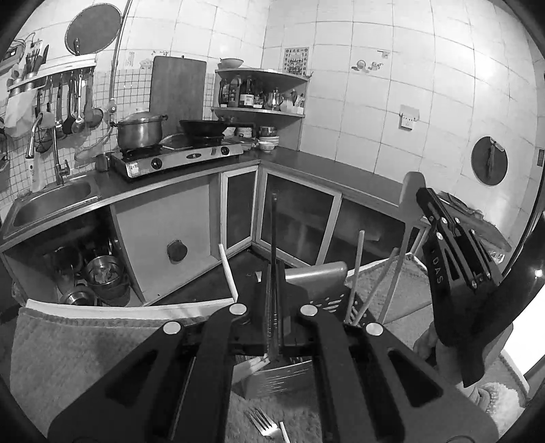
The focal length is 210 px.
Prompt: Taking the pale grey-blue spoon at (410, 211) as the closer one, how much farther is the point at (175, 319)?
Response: The point at (175, 319) is farther by 10.8 cm.

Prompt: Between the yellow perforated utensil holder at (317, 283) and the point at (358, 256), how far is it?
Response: About 6.5 cm.

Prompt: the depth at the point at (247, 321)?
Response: 7.6 cm, roughly.

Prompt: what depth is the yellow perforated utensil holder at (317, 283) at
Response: Depth: 21.4 cm.

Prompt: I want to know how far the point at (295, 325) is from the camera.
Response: Around 7.4 cm.

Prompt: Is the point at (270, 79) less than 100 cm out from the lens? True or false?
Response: False.

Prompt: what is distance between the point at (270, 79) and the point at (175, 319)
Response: Straight line: 172.0 cm.

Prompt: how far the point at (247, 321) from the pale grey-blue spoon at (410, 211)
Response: Close to 19.4 cm.

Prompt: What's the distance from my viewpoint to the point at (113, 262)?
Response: 87.7 cm or so.

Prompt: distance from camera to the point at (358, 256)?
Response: It's 23.7 cm away.

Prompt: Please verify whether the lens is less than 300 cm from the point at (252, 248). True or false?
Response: True.

